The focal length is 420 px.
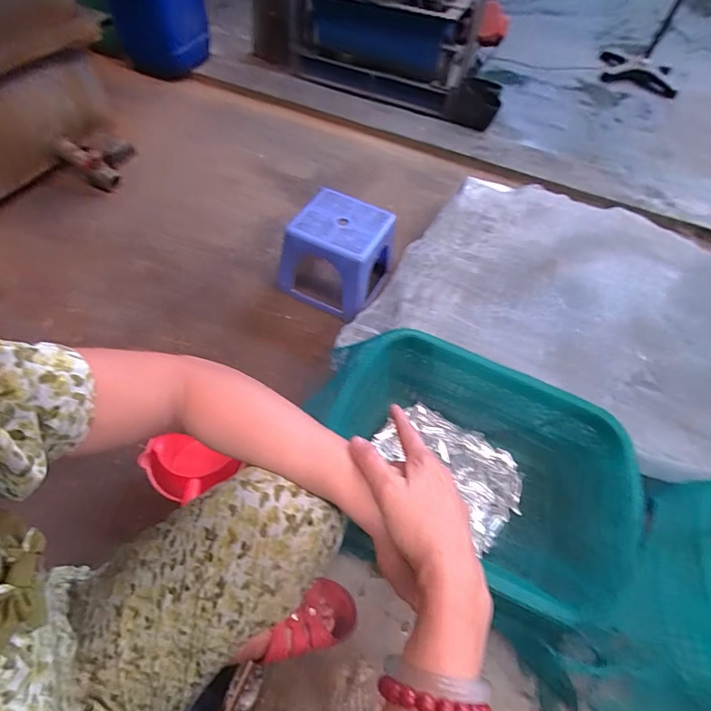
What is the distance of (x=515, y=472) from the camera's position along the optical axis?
0.77m

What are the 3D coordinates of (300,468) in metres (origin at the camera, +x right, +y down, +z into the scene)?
(-0.043, 0.089, 0.328)

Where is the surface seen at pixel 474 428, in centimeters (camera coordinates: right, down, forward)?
(23.1, 14.3, 81.3)

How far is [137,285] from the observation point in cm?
114.3

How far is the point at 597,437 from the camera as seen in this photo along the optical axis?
2.286ft

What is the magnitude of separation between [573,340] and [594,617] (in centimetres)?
62.8

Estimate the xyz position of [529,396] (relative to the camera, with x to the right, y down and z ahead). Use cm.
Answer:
(30.4, 7.2, 73.2)

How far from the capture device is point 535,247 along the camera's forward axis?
1099 millimetres

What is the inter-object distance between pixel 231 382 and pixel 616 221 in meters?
1.39

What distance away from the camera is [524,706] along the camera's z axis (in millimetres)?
589

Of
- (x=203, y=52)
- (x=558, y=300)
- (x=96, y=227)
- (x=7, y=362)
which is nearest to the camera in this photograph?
(x=7, y=362)

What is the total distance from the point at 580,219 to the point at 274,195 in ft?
3.19

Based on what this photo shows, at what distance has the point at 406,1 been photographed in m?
1.67

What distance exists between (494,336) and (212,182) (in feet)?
3.56

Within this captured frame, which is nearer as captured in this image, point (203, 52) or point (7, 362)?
point (7, 362)

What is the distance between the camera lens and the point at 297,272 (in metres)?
1.17

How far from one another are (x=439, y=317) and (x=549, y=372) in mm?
278

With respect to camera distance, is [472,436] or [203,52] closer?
[472,436]

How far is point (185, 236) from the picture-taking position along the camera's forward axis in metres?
1.27

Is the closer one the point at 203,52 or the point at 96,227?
the point at 96,227

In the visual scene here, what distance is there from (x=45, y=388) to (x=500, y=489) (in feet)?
2.32

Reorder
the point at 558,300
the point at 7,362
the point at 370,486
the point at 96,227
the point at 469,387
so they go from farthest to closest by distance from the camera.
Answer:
the point at 96,227 → the point at 558,300 → the point at 469,387 → the point at 370,486 → the point at 7,362

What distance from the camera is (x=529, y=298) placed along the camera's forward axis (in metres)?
1.07
